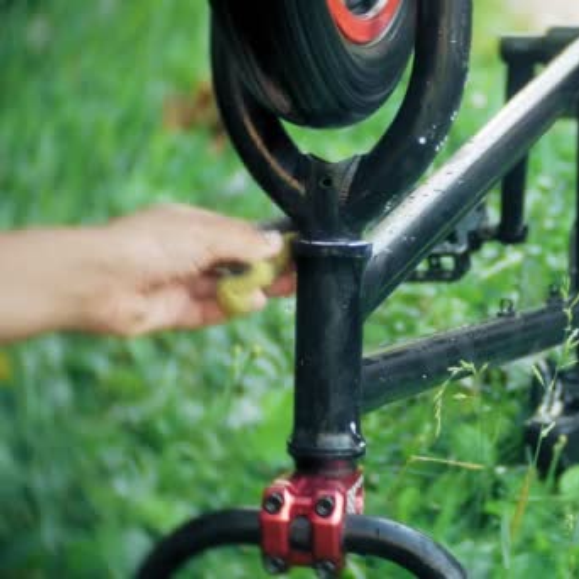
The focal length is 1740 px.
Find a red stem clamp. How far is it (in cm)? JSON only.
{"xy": [308, 518], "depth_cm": 99.3}
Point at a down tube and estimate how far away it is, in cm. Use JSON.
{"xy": [478, 166], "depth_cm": 113.9}
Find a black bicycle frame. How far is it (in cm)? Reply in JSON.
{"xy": [427, 222], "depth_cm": 109.6}
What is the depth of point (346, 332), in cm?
103.1
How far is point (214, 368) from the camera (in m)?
1.520
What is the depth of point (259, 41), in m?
0.990
